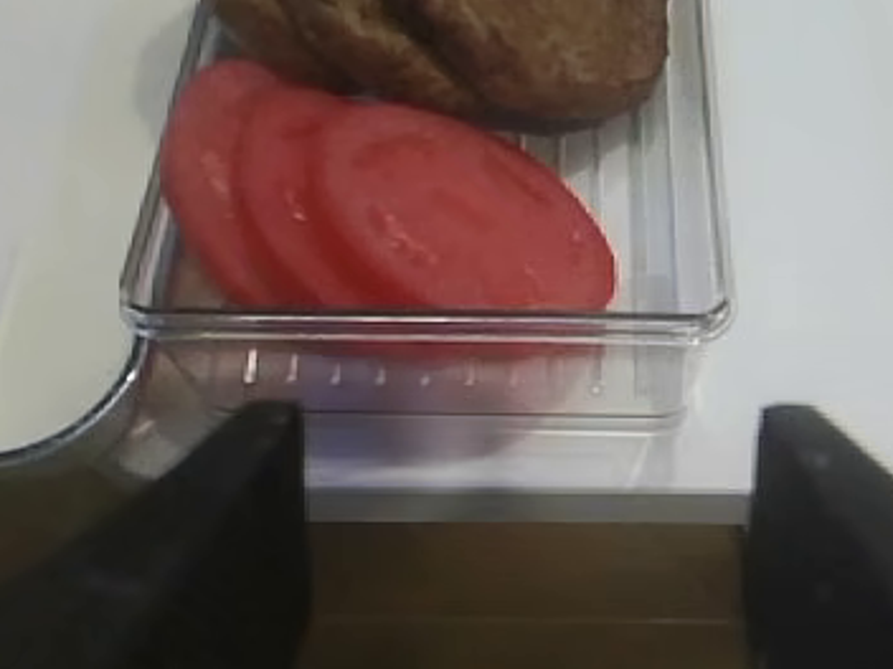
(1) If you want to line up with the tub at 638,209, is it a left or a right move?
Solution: right
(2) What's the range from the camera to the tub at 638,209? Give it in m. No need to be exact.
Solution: 0.34
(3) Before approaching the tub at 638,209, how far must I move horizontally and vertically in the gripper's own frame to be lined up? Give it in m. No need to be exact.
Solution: right: 0.03; down: 0.04
